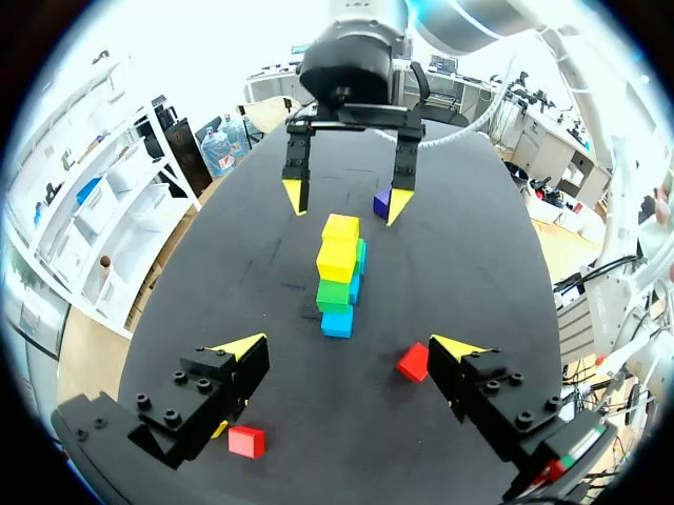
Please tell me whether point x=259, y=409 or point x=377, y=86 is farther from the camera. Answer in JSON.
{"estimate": "point x=259, y=409"}
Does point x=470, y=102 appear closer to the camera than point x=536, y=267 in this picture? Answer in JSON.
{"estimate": false}
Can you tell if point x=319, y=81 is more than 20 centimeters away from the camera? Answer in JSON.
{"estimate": false}
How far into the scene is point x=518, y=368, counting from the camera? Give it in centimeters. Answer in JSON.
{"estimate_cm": 19.7}
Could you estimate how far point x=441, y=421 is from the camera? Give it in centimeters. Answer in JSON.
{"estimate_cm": 17.8}
